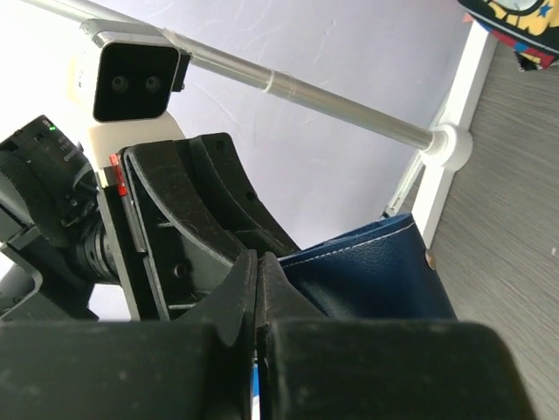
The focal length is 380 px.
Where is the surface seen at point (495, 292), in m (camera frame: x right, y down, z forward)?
(0.215, 0.082, 0.383)

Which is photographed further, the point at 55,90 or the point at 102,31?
the point at 55,90

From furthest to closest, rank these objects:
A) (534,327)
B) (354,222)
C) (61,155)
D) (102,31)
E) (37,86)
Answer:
(354,222)
(37,86)
(534,327)
(61,155)
(102,31)

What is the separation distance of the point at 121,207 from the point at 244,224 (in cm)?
6.0

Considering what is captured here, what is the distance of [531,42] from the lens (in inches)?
14.91

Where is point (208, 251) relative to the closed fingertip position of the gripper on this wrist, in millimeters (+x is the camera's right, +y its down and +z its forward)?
(-20, -3, 6)

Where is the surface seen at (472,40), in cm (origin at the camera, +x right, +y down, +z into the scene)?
(23.5, -20.5, 46.8)

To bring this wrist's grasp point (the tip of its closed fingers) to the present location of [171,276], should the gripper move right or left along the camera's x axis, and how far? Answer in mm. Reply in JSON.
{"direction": "left", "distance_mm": 41}

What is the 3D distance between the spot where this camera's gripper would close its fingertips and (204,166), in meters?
0.06

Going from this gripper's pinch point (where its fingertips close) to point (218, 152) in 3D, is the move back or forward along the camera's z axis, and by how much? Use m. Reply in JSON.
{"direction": "forward", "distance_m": 0.044}

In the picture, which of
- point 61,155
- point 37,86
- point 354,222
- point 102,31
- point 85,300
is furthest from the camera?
point 354,222

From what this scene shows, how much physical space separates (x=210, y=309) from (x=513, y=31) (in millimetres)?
446

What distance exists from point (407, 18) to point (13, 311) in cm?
56.4

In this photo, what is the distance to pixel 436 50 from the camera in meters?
0.56

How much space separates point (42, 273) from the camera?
0.23m

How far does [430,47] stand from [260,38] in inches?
9.78

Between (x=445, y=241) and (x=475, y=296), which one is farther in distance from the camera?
(x=445, y=241)

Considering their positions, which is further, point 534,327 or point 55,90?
point 55,90

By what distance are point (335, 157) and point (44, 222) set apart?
0.46 metres

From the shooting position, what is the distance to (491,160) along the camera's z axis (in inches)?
16.81

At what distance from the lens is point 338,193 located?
0.64 meters

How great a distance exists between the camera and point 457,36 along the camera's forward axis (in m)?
0.55

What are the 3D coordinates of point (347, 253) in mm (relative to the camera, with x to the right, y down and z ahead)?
(22, 14, 124)

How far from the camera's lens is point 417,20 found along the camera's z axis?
53.6cm

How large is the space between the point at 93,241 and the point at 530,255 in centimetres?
37.3

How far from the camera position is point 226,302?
0.299 feet

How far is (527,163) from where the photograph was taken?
0.39m
